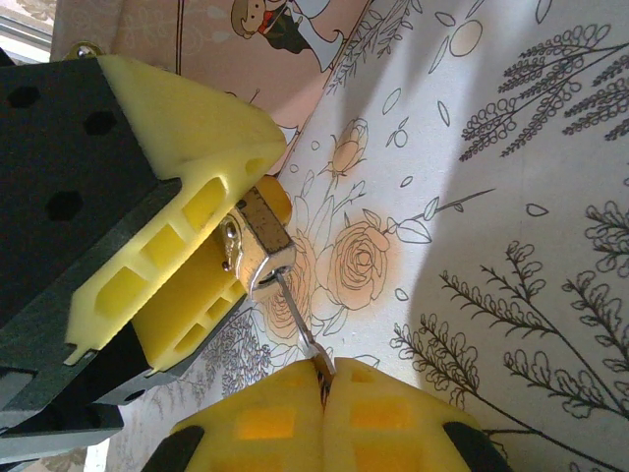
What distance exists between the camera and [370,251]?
110 millimetres

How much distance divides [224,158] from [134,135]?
0.054ft

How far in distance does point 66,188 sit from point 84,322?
24 mm

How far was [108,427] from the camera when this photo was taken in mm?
105

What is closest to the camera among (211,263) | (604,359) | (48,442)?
(604,359)

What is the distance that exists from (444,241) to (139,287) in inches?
2.65

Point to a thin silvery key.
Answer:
[298, 317]

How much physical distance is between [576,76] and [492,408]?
0.07 metres

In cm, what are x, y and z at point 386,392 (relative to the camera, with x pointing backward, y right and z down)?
(-7.4, 1.3, 3.0)

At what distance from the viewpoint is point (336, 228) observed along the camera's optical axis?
0.413 ft

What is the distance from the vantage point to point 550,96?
7.4cm

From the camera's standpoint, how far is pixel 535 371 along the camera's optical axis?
6.8cm

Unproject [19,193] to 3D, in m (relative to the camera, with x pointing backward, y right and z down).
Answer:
(-0.062, -0.049, -0.007)

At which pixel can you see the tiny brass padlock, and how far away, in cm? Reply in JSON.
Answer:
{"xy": [257, 239], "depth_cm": 9.2}

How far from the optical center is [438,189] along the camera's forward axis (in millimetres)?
93

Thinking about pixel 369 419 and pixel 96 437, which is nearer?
pixel 369 419

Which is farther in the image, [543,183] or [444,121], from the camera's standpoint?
[444,121]

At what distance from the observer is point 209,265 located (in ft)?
0.36

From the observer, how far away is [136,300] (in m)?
0.08
